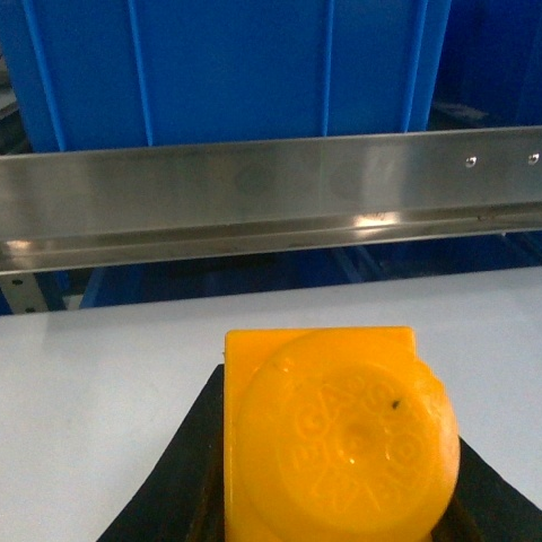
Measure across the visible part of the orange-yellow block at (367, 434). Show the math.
Real size ≈ 3.4 cm
Endpoints: (226, 434), (457, 434)
Size in the image = 457 − 226 = 231 px
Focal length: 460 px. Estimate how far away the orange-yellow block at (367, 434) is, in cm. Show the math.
Depth = focal length × real size / size in the image = 460 × 3.4 / 231 = 6.8 cm
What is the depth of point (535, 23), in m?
0.37
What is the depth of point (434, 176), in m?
0.38
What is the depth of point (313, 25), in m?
0.31
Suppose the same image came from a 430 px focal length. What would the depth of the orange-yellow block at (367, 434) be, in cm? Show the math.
Depth = focal length × real size / size in the image = 430 × 3.4 / 231 = 6.3 cm
